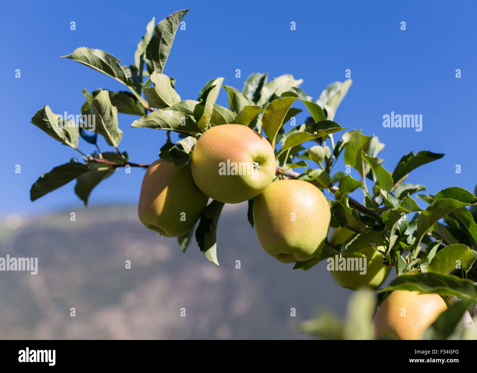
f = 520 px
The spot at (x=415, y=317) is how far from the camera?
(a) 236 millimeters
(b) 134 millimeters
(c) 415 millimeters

(c) 415 millimeters

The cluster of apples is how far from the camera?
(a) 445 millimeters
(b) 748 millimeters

(a) 445 millimeters

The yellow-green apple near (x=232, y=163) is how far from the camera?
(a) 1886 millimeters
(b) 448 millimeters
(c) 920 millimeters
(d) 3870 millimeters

(b) 448 millimeters

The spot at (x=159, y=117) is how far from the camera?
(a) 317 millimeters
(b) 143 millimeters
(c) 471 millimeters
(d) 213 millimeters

(c) 471 millimeters

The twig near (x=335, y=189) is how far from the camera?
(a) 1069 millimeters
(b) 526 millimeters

(b) 526 millimeters

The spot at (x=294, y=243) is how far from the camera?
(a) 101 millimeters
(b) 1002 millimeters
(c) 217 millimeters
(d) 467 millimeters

(d) 467 millimeters

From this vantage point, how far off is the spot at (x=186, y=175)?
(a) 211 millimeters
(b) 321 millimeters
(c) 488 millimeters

(c) 488 millimeters

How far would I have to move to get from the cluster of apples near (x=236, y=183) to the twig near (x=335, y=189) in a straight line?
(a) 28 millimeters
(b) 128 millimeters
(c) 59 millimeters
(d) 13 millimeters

(b) 128 millimeters

